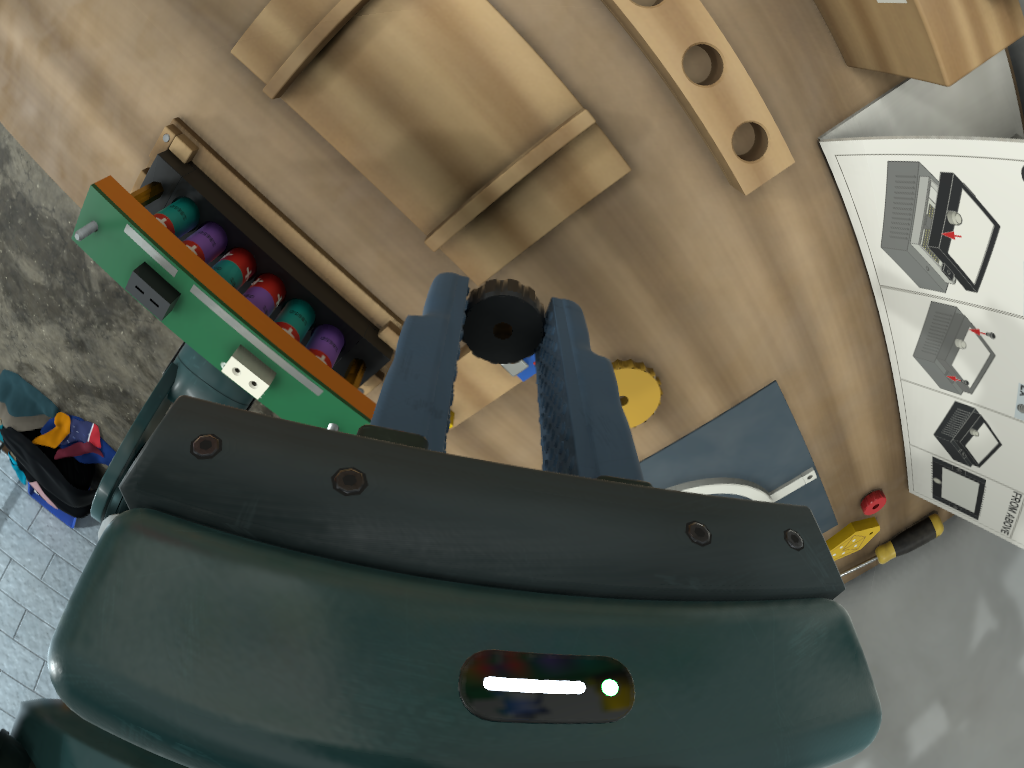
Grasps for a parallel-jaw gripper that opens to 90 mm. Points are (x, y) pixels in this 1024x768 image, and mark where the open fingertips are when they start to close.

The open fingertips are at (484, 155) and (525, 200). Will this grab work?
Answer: Yes

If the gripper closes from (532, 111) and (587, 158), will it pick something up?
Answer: Yes

